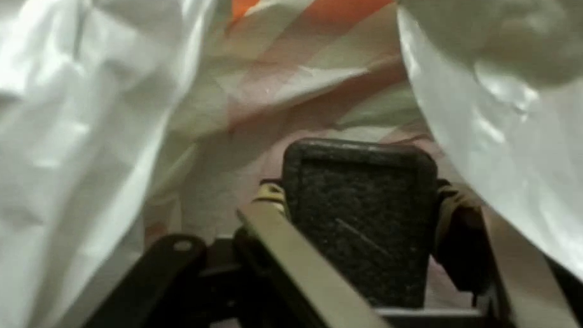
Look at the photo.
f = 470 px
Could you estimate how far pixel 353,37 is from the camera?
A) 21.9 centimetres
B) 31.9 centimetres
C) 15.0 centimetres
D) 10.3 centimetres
A)
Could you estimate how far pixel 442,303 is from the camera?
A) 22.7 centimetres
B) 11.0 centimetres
A)
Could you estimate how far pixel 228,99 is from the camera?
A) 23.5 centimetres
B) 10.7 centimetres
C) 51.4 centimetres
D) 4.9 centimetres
A)
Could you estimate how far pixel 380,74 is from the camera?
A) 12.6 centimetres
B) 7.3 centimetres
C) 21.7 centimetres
C)
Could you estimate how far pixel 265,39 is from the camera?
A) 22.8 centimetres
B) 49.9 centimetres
A)
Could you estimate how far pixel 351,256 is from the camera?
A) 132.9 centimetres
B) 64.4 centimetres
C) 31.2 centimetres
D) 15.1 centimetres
D)
